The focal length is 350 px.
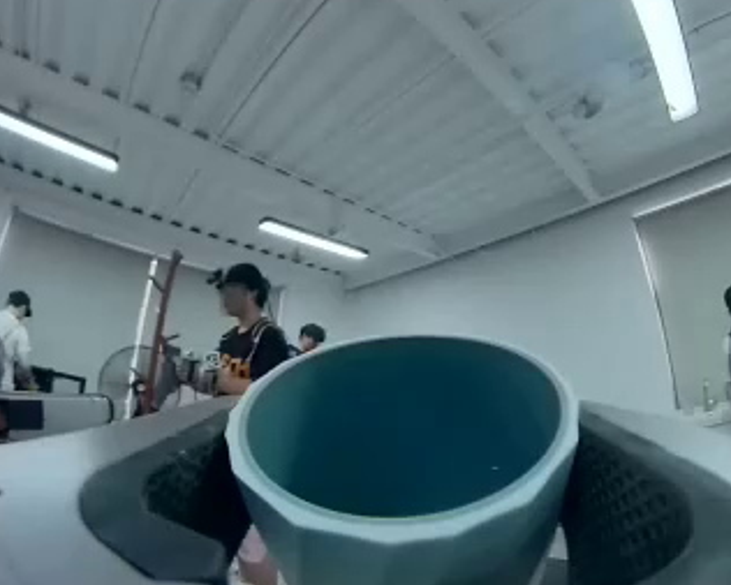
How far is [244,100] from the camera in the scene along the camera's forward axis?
2360 millimetres

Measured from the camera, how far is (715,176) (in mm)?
2215

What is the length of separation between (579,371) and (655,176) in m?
2.069

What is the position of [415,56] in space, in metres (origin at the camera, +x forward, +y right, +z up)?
(1.904, 0.302, 1.508)

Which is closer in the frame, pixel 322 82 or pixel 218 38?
pixel 218 38

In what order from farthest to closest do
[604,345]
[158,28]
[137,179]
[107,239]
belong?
[107,239] → [137,179] → [604,345] → [158,28]

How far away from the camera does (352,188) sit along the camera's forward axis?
3.483 m

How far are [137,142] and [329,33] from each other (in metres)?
1.990

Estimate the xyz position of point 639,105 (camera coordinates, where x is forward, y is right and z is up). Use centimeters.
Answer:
(202.9, 219.1, 141.8)

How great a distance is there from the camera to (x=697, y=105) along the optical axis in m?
1.468

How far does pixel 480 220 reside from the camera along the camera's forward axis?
4045mm

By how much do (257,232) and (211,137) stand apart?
6.433ft

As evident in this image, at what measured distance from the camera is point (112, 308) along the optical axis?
426.2 cm

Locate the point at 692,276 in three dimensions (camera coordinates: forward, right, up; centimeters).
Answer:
(242.3, 294.5, 1.2)

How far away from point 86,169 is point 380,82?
3.511 m

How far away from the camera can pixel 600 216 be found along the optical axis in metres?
3.147

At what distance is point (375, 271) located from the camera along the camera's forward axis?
18.346ft

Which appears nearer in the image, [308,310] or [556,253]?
[556,253]

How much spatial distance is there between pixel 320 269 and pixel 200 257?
79.02 inches

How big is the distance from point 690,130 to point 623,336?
2056 millimetres

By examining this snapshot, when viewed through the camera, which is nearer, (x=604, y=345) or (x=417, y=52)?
(x=417, y=52)

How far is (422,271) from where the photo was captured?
16.580 ft

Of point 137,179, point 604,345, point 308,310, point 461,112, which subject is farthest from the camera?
point 308,310
